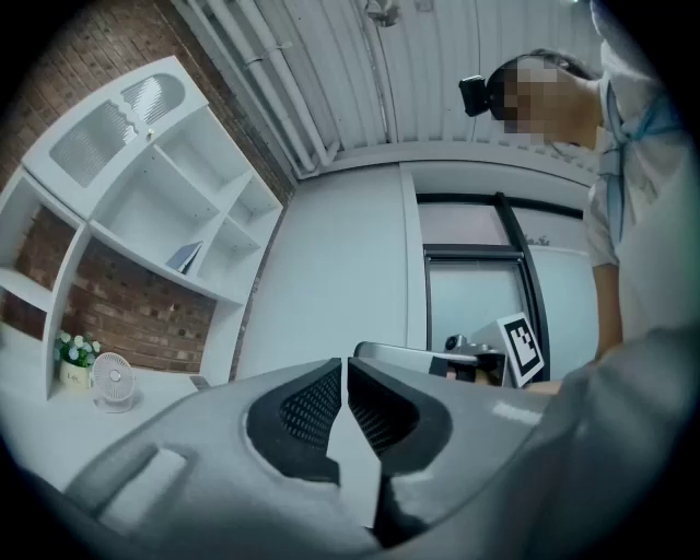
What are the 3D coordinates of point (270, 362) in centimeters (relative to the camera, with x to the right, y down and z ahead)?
(-47.4, 52.2, 88.7)

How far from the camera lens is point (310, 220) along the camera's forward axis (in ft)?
4.30

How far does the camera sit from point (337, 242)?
1.13 metres

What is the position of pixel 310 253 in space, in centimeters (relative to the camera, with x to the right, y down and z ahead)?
(-27.4, -17.1, 115.1)

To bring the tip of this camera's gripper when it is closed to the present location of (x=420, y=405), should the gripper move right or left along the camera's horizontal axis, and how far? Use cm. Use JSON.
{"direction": "right", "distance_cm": 2.1}

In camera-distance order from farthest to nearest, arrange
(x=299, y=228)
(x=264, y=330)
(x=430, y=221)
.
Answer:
(x=430, y=221)
(x=299, y=228)
(x=264, y=330)

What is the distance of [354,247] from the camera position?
1076mm

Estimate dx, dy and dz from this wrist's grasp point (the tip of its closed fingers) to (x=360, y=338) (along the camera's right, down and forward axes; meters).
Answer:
(0.053, 0.268, 0.721)

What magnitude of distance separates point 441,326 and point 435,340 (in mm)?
112

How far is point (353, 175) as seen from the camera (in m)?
1.46

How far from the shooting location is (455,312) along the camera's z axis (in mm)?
1088

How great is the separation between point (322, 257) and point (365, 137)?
52.41 inches

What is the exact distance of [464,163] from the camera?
3.902 ft

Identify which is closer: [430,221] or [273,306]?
[273,306]

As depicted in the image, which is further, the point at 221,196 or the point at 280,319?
the point at 280,319

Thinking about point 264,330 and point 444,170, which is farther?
point 444,170

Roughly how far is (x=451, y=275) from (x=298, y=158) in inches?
67.46

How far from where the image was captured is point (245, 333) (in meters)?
1.02

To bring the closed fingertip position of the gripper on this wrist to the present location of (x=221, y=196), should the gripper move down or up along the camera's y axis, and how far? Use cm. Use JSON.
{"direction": "up", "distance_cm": 47.0}

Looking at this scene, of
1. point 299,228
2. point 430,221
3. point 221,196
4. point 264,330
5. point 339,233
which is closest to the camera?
point 221,196

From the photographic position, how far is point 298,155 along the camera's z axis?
1.20 metres

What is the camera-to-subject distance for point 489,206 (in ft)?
4.54

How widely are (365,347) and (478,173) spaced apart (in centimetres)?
195.6

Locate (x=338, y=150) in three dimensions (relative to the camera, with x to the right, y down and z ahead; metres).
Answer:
(-0.107, -1.347, 1.498)

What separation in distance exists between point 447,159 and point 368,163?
76.4cm

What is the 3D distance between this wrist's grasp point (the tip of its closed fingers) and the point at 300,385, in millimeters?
50

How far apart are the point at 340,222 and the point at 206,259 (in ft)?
2.99
